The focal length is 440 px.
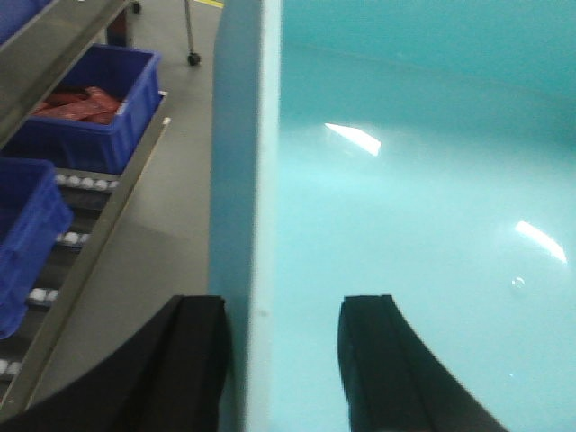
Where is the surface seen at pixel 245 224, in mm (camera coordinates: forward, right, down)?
(119, -9, 8)

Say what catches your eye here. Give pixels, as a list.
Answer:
- blue bin (405, 180)

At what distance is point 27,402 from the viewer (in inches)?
35.16

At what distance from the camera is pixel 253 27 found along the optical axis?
0.431 ft

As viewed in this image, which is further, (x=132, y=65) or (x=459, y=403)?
(x=132, y=65)

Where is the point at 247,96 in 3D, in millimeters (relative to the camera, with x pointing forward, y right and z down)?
(136, -9, -30)

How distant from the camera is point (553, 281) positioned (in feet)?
0.779

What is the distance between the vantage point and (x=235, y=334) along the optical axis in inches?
4.13

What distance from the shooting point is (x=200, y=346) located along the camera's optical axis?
9.1cm

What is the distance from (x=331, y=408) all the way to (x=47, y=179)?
0.850 m

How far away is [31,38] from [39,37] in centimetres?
2.3

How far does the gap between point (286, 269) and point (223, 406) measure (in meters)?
0.129

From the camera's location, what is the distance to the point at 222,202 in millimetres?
175

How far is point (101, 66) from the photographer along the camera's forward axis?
4.351 ft

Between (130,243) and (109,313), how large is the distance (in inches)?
8.42

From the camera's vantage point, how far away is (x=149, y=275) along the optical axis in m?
1.189

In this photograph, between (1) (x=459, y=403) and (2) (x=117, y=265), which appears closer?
(1) (x=459, y=403)
